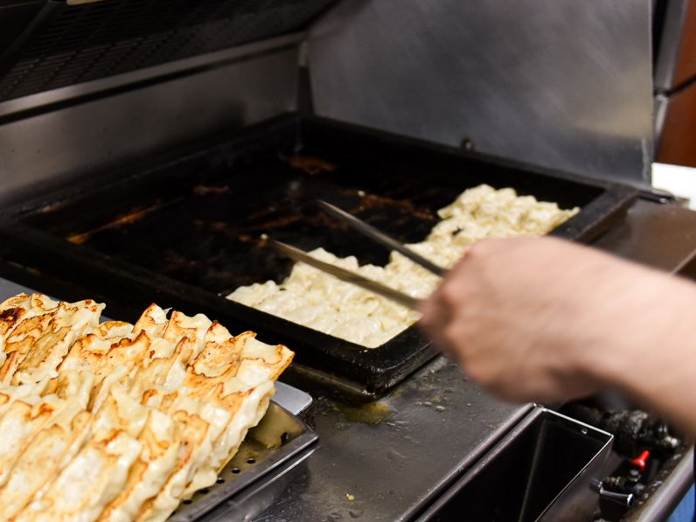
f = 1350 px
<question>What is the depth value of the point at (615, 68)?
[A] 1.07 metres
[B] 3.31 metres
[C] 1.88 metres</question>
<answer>C</answer>
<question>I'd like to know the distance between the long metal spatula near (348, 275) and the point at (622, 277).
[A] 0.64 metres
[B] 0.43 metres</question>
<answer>B</answer>
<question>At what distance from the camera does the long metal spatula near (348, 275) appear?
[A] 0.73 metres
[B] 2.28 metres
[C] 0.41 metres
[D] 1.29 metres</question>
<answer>D</answer>
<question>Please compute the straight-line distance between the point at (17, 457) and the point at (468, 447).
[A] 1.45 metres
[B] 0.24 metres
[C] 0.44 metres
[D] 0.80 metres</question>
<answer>C</answer>
